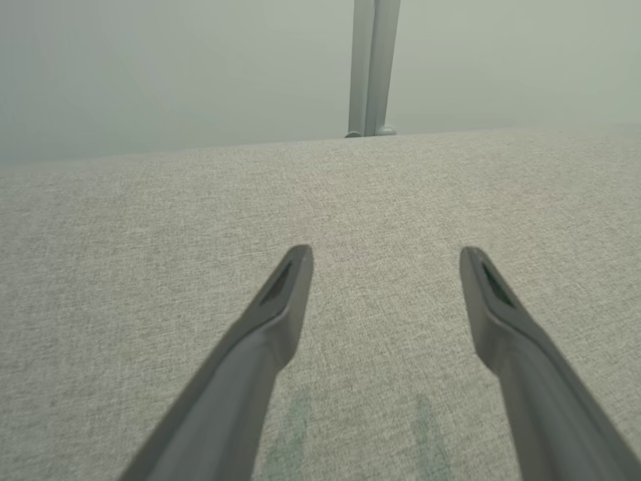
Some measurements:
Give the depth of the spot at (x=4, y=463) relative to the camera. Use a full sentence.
The spot at (x=4, y=463) appears at a camera distance of 12.9 cm.
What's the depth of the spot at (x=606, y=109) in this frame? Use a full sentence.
The spot at (x=606, y=109) is at a depth of 73.8 cm.
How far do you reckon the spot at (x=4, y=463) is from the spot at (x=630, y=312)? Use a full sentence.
The actual distance between the spot at (x=4, y=463) and the spot at (x=630, y=312) is close to 27.4 cm.
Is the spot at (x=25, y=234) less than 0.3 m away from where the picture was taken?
yes
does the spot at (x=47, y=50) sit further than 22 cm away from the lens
yes
